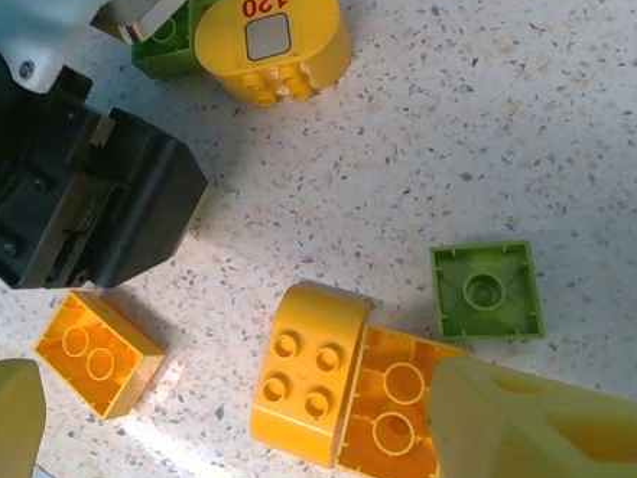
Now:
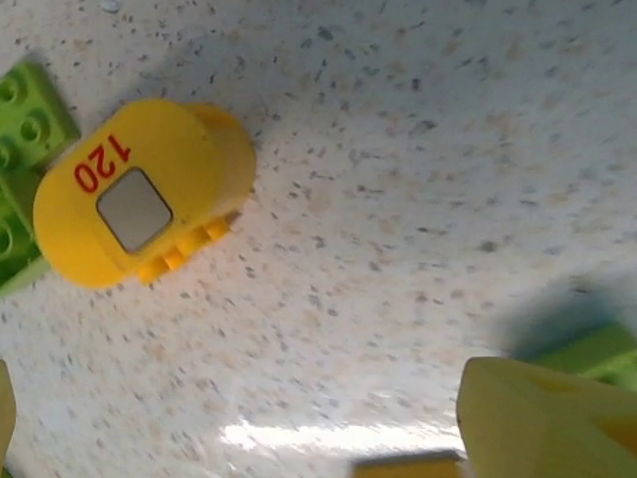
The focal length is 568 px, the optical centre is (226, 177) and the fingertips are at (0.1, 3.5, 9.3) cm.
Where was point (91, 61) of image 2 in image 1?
out of view
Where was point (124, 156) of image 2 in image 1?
[281, 4]
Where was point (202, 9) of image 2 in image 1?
out of view
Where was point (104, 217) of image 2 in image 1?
[247, 34]
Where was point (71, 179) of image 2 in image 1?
[239, 5]
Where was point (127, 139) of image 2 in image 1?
out of view
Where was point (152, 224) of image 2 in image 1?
[274, 49]
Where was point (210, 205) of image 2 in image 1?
[316, 52]
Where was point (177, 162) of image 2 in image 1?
[310, 20]
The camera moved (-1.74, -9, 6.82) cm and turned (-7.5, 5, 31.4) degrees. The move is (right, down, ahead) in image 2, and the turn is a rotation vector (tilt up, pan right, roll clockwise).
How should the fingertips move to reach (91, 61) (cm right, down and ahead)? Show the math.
In image 1: out of view, so can't triangulate
Depth ~ 19.1 cm
Right of the camera = (x - centre x) * depth / focal length = (91 - 226) * 19.1 / 568 = -4.5 cm
Down from the camera = (y - centre y) * depth / focal length = (61 - 177) * 19.1 / 568 = -3.9 cm
Offset = (right, down, depth) - fingertips = (-4.5, -3.9, 19.1) - (0.1, 3.5, 9.3) = (-4.6, -7.4, 9.8) cm
Between the fingers? no
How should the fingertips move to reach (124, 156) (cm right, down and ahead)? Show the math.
In image 1: (281, 4)
Lens distortion: small
With the camera's turn undone = (281, 4) rotated by (7.5, -5, -31.4) degrees = (111, -68)
Shift in y = -68 - 156 = -224 px
Pixels from centre = -68 - 177 = -245 px
Depth = (focal length * move down - pixels from centre * move ahead) / shift = (568 * (-9) - (-245) * 6.82) / (-224) = (-5112 - (-1670.9)) / (-224) = -3441.1 / (-224) = 15.4 cm
Right of the camera = (x - centre x) * depth / focal length = (124 - 226) * 15.4 / 568 = -2.8 cm
Down from the camera = (y - centre y) * depth / focal length = (156 - 177) * 15.4 / 568 = -0.6 cm
Offset = (right, down, depth) - fingertips = (-2.8, -0.6, 15.4) - (0.1, 3.5, 9.3) = (-2.9, -4.1, 6.1) cm
Between the fingers? no
